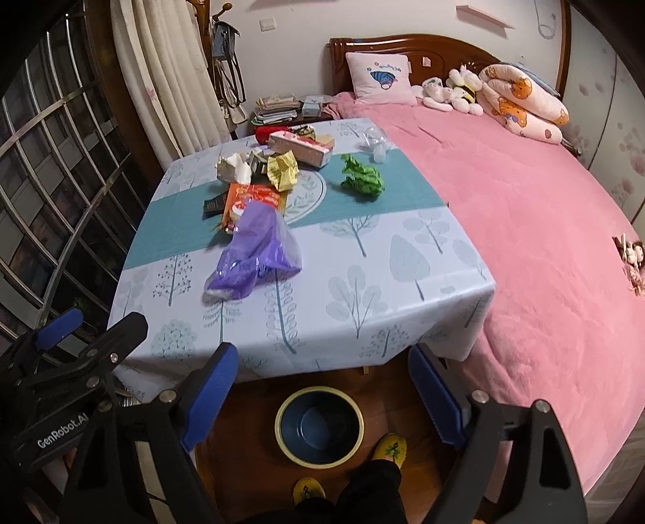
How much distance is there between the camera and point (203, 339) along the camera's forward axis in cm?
30.2

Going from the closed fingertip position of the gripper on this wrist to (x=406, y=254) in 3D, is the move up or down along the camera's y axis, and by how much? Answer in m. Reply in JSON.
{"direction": "up", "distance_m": 0.070}

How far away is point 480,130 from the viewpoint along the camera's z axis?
3.081 feet

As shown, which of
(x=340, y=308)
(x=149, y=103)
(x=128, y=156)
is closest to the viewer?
(x=340, y=308)

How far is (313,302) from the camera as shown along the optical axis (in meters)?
0.32

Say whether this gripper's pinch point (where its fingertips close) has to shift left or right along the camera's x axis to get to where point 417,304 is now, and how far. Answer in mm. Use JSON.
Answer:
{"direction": "right", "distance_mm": 122}

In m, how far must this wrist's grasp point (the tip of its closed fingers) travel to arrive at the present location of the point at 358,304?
0.19

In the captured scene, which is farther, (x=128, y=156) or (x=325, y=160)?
(x=128, y=156)

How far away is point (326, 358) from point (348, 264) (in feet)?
0.48

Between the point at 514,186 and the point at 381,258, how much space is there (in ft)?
2.52

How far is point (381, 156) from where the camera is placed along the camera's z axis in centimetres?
48.3

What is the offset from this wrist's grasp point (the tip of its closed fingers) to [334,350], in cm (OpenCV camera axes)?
(1.6, 6.8, 21.5)

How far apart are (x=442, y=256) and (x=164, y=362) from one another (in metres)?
0.45

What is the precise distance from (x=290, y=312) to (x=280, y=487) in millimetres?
803

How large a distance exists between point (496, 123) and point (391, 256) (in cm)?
153.9

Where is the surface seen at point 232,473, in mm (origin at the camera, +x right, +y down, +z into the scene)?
(-347, 753, 678)

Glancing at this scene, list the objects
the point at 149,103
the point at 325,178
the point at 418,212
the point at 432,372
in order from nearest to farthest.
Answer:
the point at 432,372 → the point at 418,212 → the point at 325,178 → the point at 149,103

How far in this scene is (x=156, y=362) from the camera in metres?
0.30

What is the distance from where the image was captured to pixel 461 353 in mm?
431

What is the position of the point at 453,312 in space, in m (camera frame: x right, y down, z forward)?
(0.200, 0.053, 0.337)

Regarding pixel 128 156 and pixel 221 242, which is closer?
pixel 221 242

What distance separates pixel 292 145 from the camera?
0.47m

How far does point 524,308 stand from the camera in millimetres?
410

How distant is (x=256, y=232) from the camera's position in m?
0.32

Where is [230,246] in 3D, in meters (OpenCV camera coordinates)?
(-0.121, -0.040, 0.306)

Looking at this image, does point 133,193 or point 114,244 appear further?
point 133,193

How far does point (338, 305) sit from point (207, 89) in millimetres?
1102
